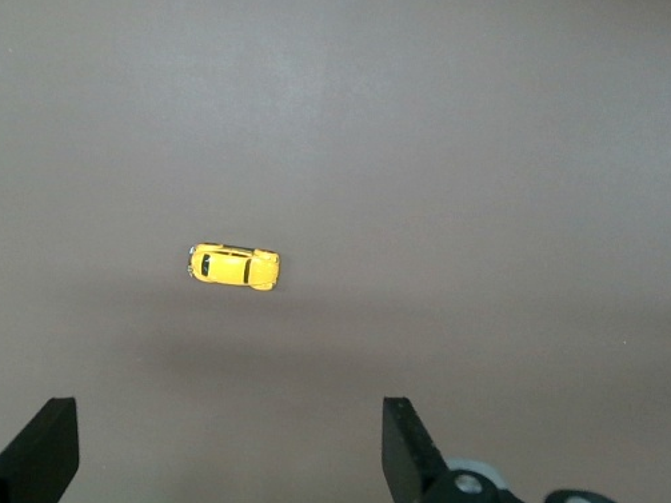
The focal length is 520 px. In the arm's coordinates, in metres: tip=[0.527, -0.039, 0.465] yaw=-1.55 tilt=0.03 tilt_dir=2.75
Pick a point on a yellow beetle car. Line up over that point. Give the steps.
Yellow beetle car: at (214, 262)
Spot straight below the gripper: (261, 216)
Offset right in the image ~ -0.055 m
Offset up in the image ~ -0.049 m
Image right, in the arm's axes = (cos(yaw), sin(yaw)) = (cos(-1.55), sin(-1.55)) = (0.021, -1.000)
Image up, in the arm's axes = (-sin(yaw), cos(yaw)) = (1.000, 0.021)
Move = offset right * image right + offset up * image up = -0.055 * (0.021, -1.000) + (-0.049) * (1.000, 0.021) = (-0.050, 0.054) m
Target = tip + move = (0.527, -0.039) + (-0.050, 0.054) = (0.477, 0.015) m
Distance to move = sqrt((-0.050)**2 + 0.054**2) = 0.074 m
Lined up before the move (within 0.02 m)? 0.074 >= 0.02, so no
